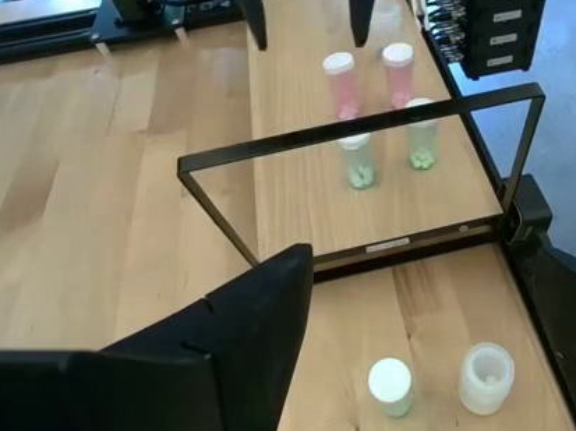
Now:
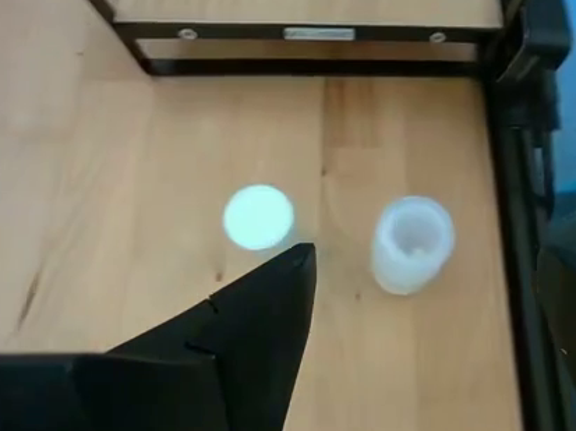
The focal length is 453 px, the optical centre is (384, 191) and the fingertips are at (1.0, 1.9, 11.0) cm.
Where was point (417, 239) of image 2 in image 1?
[489, 370]
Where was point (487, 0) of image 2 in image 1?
[488, 197]
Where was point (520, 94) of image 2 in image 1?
[528, 248]
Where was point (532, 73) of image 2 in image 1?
[531, 236]
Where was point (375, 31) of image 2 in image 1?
[422, 234]
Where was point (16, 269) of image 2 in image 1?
out of view
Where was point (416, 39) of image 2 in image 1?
[449, 232]
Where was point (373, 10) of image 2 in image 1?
[417, 222]
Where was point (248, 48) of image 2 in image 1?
[338, 261]
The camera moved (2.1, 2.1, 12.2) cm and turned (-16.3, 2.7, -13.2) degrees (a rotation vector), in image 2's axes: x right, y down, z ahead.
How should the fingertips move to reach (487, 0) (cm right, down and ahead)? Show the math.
In image 1: (488, 197)
Lens distortion: small
Without the rotation = (488, 197) rotated by (16.3, -2.7, 13.2) degrees = (479, 89)
Shift in y = 89 − 0 = 89 px
Pixels from centre = 89 − 191 = -102 px
Depth = (focal length × move down − pixels from centre × move ahead) ÷ shift = (453 × 2.1 − (-102) × 12.2) ÷ 89 = (951.3 − (-1244.4)) ÷ 89 = 2195.7 ÷ 89 = 24.7 cm
Right of the camera = (x − centre x) × depth ÷ focal length = (487 − 384) × 24.7 ÷ 453 = 5.6 cm
Down from the camera = (y − centre y) × depth ÷ focal length = (0 − 191) × 24.7 ÷ 453 = -10.4 cm
From the fingertips = (right, down, depth) − fingertips = (5.6, -10.4, 24.7) − (1.0, 1.9, 11.0) = (4.6, -12.3, 13.7) cm
Is that point where the fingertips would close? no
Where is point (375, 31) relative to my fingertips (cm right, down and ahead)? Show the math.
In image 1: (422, 234)
Lens distortion: small
Without the rotation = (422, 234) rotated by (16.3, -2.7, 13.2) degrees = (405, 110)
Shift in y = 110 − 31 = 79 px
Pixels from centre = 110 − 191 = -81 px
Depth = (focal length × move down − pixels from centre × move ahead) ÷ shift = (453 × 2.1 − (-81) × 12.2) ÷ 79 = (951.3 − (-988.2)) ÷ 79 = 1939.5 ÷ 79 = 24.6 cm
Right of the camera = (x − centre x) × depth ÷ focal length = (375 − 384) × 24.6 ÷ 453 = -0.5 cm
Down from the camera = (y − centre y) × depth ÷ focal length = (31 − 191) × 24.6 ÷ 453 = -8.7 cm
From the fingertips = (right, down, depth) − fingertips = (-0.5, -8.7, 24.6) − (1.0, 1.9, 11.0) = (-1.5, -10.6, 13.6) cm
Is that point where the fingertips would close? no
